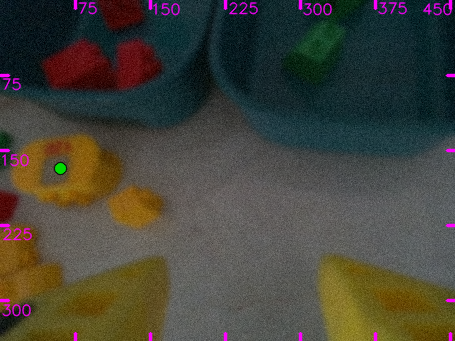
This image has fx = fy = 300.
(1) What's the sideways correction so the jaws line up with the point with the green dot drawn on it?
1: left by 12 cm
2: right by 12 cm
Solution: 1
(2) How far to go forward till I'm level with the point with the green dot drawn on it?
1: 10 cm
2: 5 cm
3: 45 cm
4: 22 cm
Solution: 1
